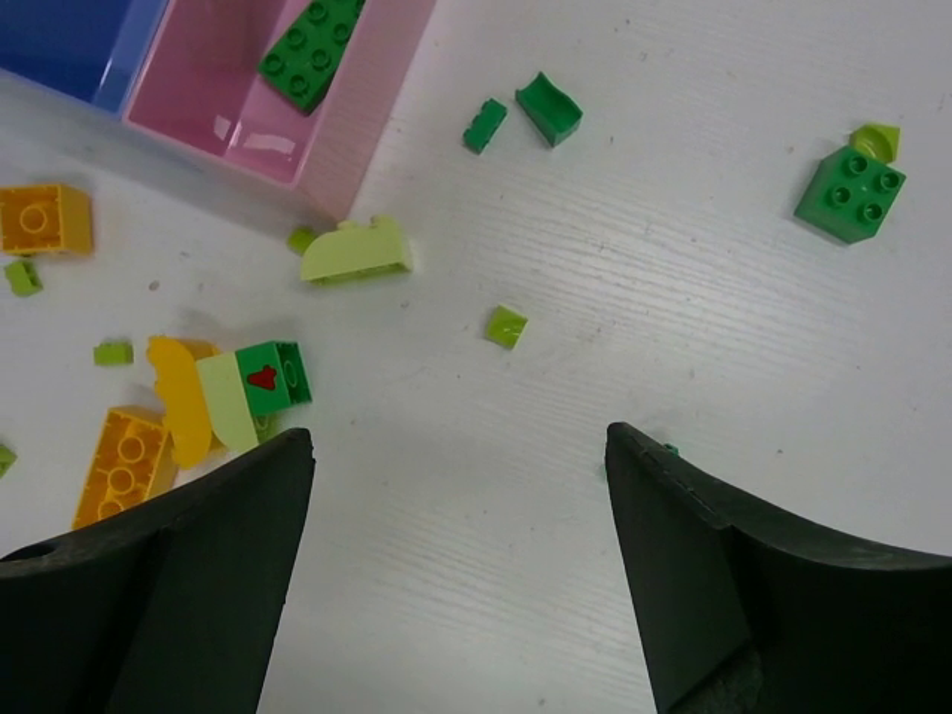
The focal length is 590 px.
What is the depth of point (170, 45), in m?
0.230
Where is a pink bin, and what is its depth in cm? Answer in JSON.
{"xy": [203, 97], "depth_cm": 26.0}
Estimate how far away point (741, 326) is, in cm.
28.7
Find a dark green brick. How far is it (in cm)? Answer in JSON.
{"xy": [851, 194], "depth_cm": 26.3}
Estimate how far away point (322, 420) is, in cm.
29.5
